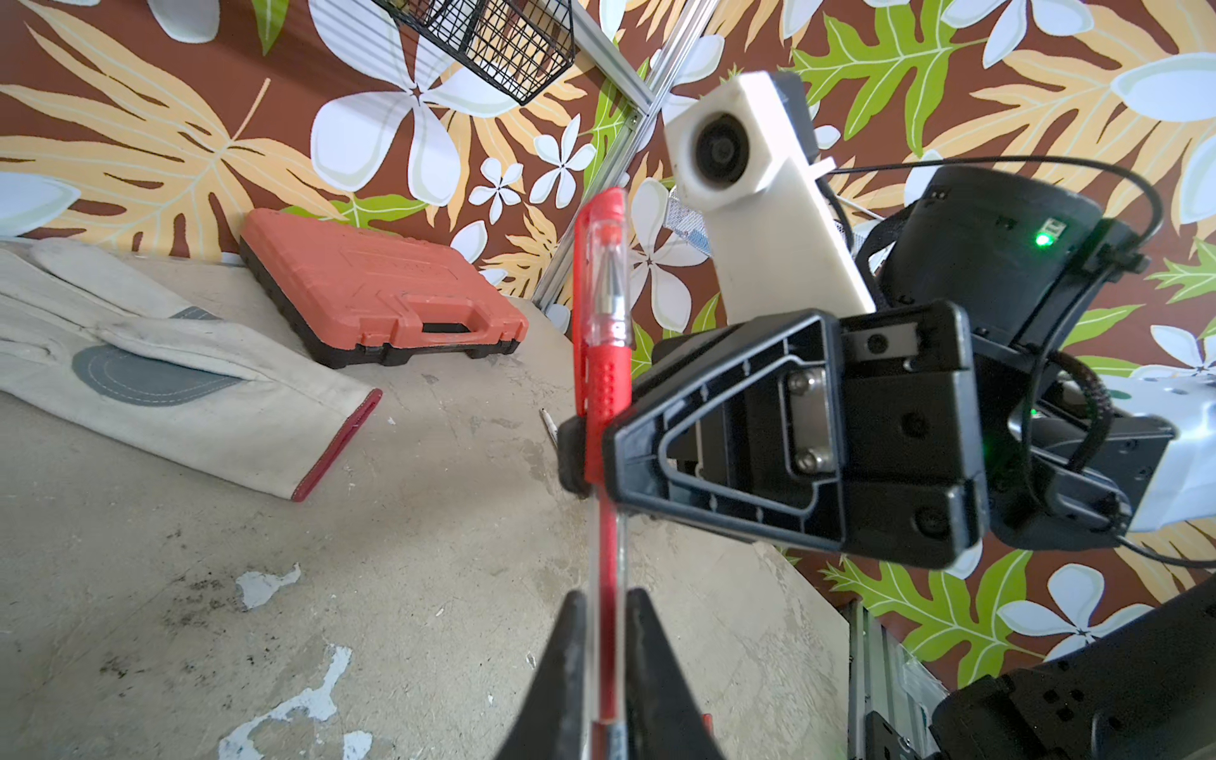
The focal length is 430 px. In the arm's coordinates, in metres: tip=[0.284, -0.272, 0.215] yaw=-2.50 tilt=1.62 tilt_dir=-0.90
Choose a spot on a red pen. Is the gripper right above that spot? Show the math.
Red pen: pixel (601, 233)
Spot straight below the gripper: (605, 616)
Error right in the picture ≈ -0.039 m
Error up in the picture ≈ 0.030 m
Picture right, in the arm's axes = (cos(yaw), sin(yaw)) = (cos(-2.50), sin(-2.50)) = (-0.801, -0.598)
Picture up, in the arm's axes = (-sin(yaw), cos(yaw)) = (0.598, -0.801)
Move = error right · picture right + error up · picture up = -0.039 · (-0.801, -0.598) + 0.030 · (0.598, -0.801) = (0.049, -0.001) m
New position = tip + move = (0.284, -0.272) + (0.049, -0.001) = (0.333, -0.273) m
Length of the move = √(0.049² + (-0.001)²) = 0.049 m
Lined up (within 0.02 m)? 0.049 ≥ 0.02, so no
